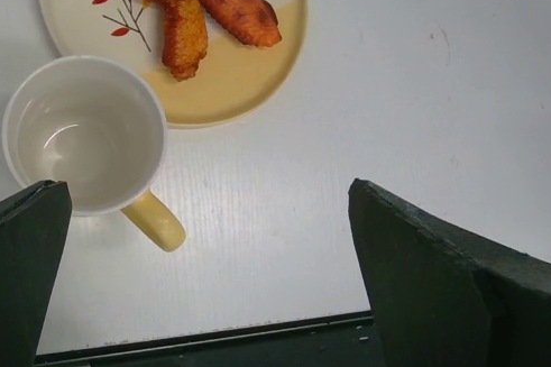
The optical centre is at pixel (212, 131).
Operator: I'm trying to figure out where the white mug is compared to the tips of the gripper fingers. Can you give me x, y, z in cm? The axes follow the camera: x right, y forward, z up.
Robot: (-8.4, 17.9, 2.7)
